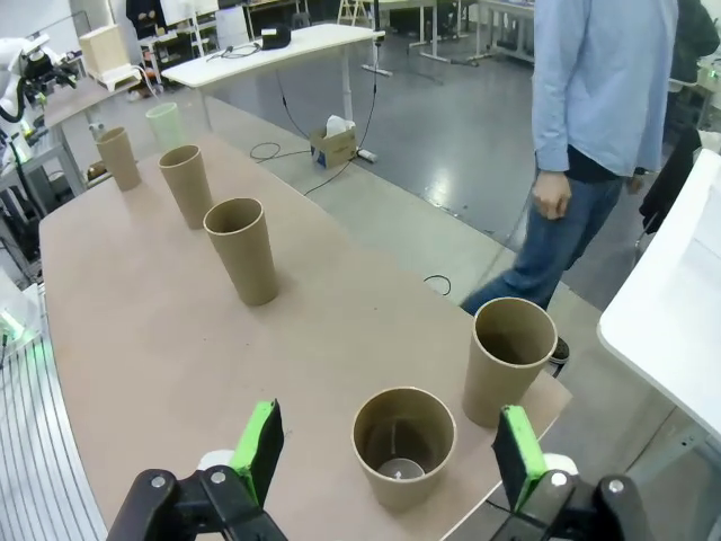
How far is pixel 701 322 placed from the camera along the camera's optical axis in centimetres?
50.6

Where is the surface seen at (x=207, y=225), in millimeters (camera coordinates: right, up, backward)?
(-211, 81, -567)

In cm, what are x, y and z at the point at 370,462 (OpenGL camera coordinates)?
(1.8, -19.4, -41.3)

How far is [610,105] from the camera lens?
65.0cm

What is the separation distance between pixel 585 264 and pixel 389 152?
1433 mm

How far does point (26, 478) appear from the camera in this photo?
0.614 meters

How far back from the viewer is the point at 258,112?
11.367 ft

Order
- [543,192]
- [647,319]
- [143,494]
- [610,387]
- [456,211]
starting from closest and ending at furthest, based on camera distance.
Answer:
[143,494] → [647,319] → [543,192] → [610,387] → [456,211]

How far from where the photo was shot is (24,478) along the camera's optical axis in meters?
0.610

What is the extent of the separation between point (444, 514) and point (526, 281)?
2.628ft

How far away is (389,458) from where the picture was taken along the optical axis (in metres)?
0.437

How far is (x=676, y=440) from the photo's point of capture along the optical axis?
56.1cm

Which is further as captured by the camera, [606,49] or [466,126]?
[466,126]

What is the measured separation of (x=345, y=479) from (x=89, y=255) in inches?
32.84

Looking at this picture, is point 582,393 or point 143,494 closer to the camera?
point 143,494

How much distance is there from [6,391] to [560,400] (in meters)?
1.217

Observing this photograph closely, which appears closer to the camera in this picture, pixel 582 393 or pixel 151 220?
pixel 151 220

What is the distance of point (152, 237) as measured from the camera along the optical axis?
853 mm

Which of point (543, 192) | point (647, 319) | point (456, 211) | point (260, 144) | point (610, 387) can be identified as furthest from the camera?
point (260, 144)

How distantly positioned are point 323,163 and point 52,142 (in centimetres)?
176.1

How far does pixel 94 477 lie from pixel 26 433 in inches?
17.69

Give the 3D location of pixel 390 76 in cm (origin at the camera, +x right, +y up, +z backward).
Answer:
(35.0, 195.3, -355.9)

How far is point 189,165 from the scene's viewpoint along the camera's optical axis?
0.706m
